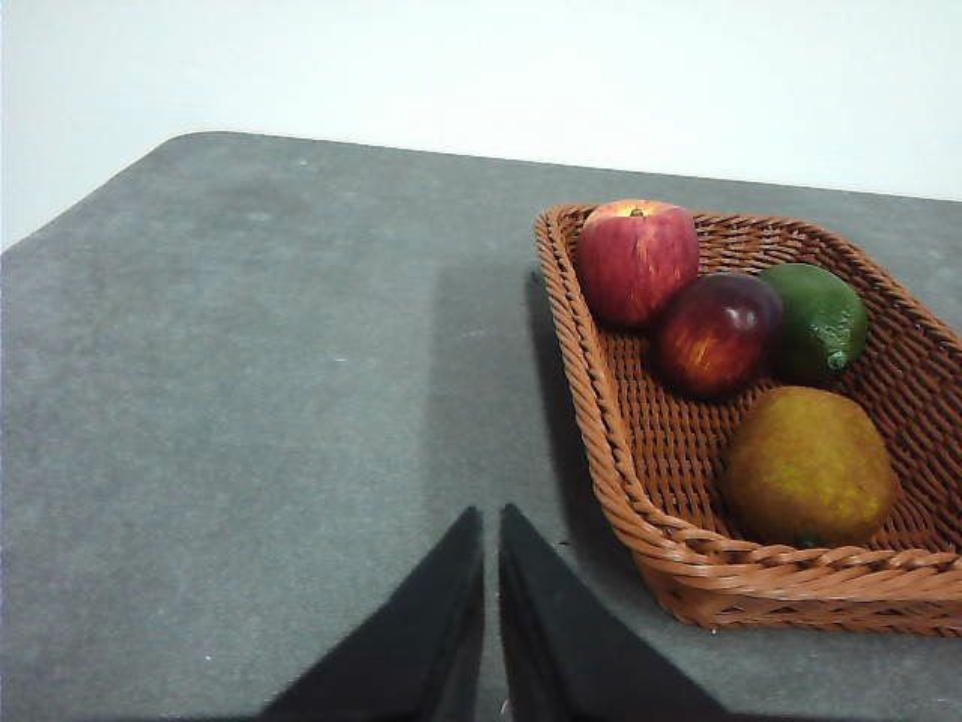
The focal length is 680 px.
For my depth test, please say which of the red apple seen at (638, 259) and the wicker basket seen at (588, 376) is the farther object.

the red apple

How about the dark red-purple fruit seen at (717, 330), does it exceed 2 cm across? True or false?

true

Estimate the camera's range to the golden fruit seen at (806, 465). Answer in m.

approx. 0.250 m

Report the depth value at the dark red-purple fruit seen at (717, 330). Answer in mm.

approx. 324 mm

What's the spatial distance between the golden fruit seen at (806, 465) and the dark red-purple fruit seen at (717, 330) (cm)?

approx. 9.1 cm

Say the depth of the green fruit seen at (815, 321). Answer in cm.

approx. 34.5 cm

